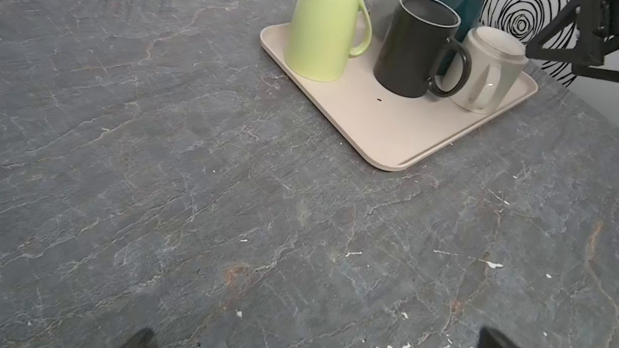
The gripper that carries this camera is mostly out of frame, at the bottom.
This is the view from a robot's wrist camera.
**what's the side-to-side gap from the fingers to the black mug
In mm, please.**
For the black mug: 119 millimetres right.

**What is the forward (approach-axis) distance from the jaw tips to the black mug in mm?**
The black mug: 355 millimetres.

**What vertical jog, in the gripper's frame, puts the fingertips in line with the black mug in mm?**
Roughly 12 millimetres up.

